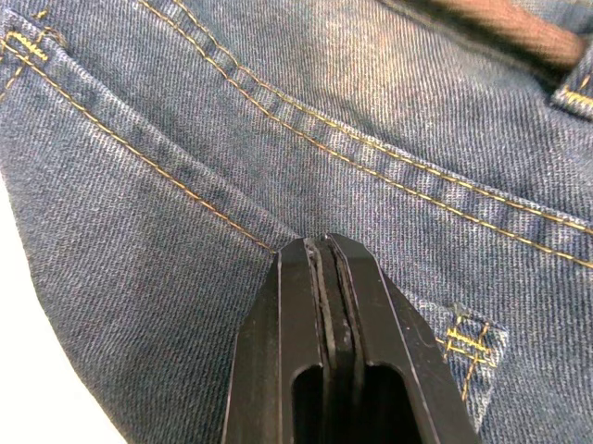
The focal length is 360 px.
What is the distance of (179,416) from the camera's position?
7.8cm

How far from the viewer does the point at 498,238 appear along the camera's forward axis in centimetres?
9.5

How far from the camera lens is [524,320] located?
0.292ft

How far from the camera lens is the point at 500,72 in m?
0.110

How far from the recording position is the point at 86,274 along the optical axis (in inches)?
3.48

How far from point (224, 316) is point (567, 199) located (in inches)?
3.71

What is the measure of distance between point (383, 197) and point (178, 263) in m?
0.058

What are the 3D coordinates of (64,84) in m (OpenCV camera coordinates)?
(-0.067, -0.039, 0.103)

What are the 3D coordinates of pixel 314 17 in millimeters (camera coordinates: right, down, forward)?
(6, -66, 118)

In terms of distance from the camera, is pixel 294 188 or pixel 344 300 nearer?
pixel 344 300

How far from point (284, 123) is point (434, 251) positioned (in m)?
0.057

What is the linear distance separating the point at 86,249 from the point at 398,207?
83 mm

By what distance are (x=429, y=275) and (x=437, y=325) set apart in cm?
1.4

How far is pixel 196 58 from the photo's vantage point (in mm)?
112

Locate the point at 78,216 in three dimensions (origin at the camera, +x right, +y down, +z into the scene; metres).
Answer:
(-0.056, 0.000, 0.092)

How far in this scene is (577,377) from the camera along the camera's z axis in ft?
0.268

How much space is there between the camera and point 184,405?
79 mm

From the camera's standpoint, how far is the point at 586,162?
0.095m

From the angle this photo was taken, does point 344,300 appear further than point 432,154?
No

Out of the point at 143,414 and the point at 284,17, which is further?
the point at 284,17
